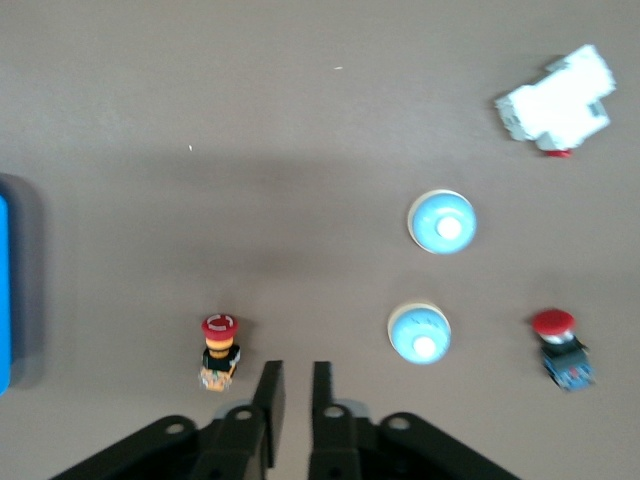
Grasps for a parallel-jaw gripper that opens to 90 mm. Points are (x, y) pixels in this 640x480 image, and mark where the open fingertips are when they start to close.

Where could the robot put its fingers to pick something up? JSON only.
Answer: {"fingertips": [[533, 66], [586, 141]]}

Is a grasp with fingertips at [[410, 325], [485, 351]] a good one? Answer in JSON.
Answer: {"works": false, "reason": "finger_hits_object"}

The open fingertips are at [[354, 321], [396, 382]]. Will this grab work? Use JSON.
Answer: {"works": false, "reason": "misses"}

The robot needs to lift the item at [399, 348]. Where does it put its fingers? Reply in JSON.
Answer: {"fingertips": [[381, 341], [456, 316]]}

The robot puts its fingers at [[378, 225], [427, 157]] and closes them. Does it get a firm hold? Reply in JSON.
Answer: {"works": false, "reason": "misses"}

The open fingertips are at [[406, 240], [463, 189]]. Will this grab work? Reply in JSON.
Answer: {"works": true}

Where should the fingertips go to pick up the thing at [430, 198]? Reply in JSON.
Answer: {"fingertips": [[414, 253], [468, 189]]}

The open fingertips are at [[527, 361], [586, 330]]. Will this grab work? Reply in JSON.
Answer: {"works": true}

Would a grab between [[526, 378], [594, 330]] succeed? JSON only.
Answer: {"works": true}

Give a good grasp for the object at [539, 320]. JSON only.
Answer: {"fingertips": [[530, 354], [585, 335]]}

